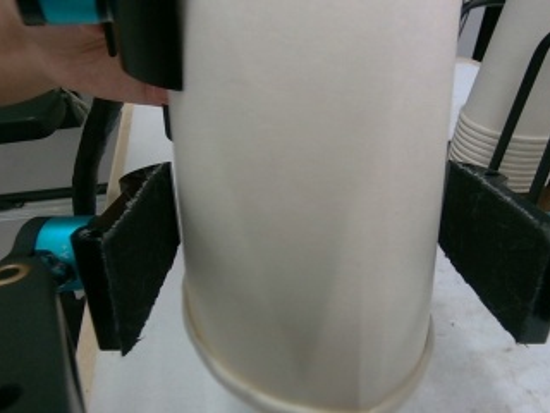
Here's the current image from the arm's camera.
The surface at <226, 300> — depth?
about 8.6 centimetres
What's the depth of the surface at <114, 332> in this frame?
about 7.5 centimetres
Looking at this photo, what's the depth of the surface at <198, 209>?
about 8.5 centimetres
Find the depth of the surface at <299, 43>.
about 6.6 centimetres
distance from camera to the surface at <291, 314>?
about 7.9 centimetres
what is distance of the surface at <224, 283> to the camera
about 8.5 centimetres
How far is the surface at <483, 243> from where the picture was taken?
about 9.0 centimetres
